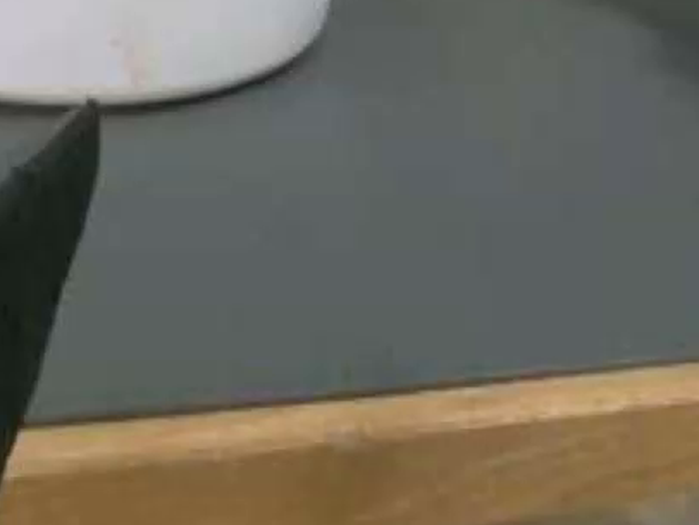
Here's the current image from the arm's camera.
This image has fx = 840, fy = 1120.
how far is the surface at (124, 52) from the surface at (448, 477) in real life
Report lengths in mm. 148 mm
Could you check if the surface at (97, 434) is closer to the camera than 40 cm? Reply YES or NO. YES
